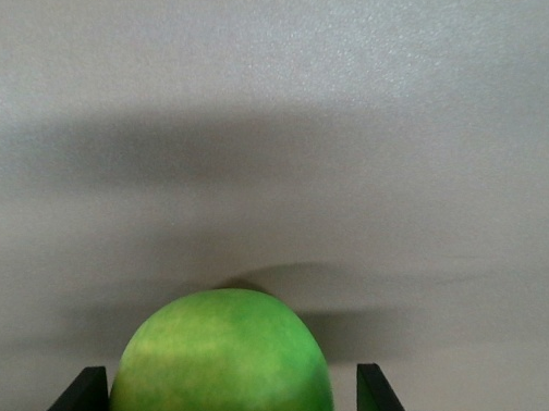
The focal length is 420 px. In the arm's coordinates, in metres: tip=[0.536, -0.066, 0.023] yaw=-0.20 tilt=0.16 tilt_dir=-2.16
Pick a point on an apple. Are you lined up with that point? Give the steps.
Apple: pixel (222, 381)
Spot straight below the gripper: (232, 373)
Error right in the picture ≈ 0.001 m
Error up in the picture ≈ 0.021 m
Picture right, in the arm's axes = (cos(yaw), sin(yaw)) = (cos(-0.20), sin(-0.20)) = (0.980, -0.199)
Picture up, in the arm's axes = (-sin(yaw), cos(yaw)) = (0.199, 0.980)
Move = error right × picture right + error up × picture up = 0.001 × (0.980, -0.199) + 0.021 × (0.199, 0.980) = (0.005, 0.020) m
Target = tip + move = (0.536, -0.066) + (0.005, 0.020) = (0.541, -0.046) m
Distance to move = √(0.005² + 0.020²) = 0.021 m
Lined up (within 0.02 m)? 0.021 ≥ 0.02, so no
